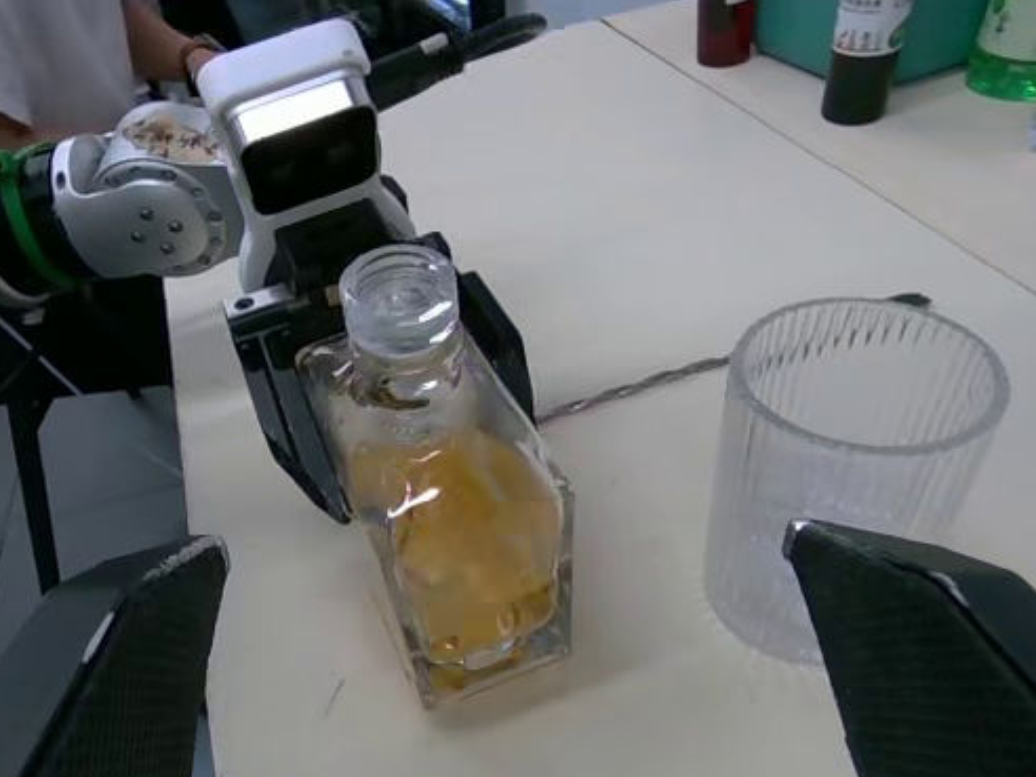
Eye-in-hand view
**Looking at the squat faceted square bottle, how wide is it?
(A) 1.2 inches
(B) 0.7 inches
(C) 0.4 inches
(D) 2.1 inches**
D

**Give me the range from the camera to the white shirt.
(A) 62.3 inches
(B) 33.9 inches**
B

